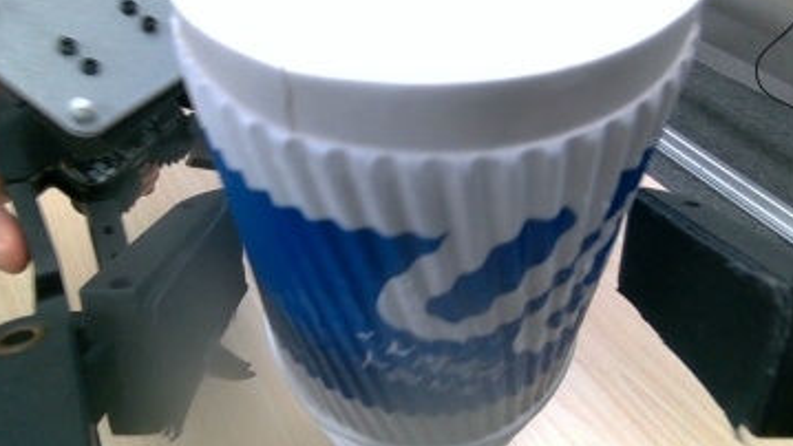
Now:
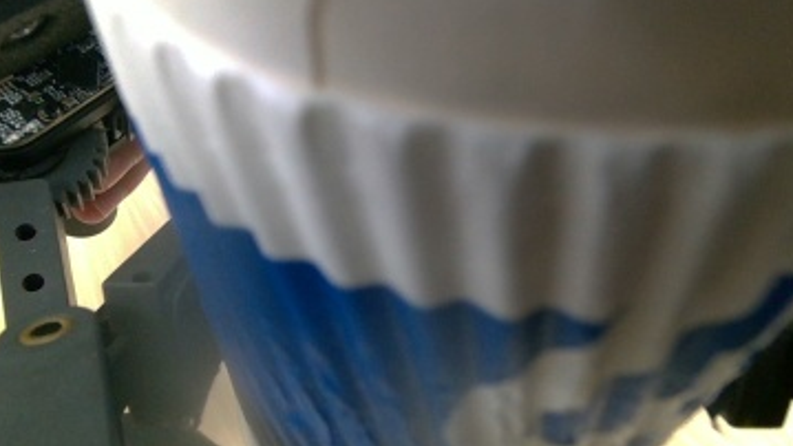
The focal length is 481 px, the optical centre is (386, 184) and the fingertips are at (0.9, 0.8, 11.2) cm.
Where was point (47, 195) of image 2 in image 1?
[117, 208]
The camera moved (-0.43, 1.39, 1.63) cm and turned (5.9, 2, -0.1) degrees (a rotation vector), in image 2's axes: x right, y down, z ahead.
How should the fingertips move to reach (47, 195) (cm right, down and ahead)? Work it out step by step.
Same point in image 1: (117, 208)
Lens distortion: small
With the camera's turn undone = (117, 208) rotated by (-5.9, -2, 0.1) degrees = (91, 259)
Shift in y = 259 − 195 = 64 px
Pixels from centre = 259 − 184 = 75 px
Depth = (focal length × move down − pixels from centre × move ahead) ÷ shift = (481 × 1.39 − 75 × 1.63) ÷ 64 = (668.59 − 122.25) ÷ 64 = 546.34 ÷ 64 = 8.5 cm
Right of the camera = (x − centre x) × depth ÷ focal length = (47 − 386) × 8.5 ÷ 481 = -6.0 cm
Down from the camera = (y − centre y) × depth ÷ focal length = (195 − 184) × 8.5 ÷ 481 = 0.2 cm
From the fingertips = (right, down, depth) − fingertips = (-6.0, 0.2, 8.5) − (0.9, 0.8, 11.2) = (-6.9, -0.6, -2.7) cm
Between the fingers? no
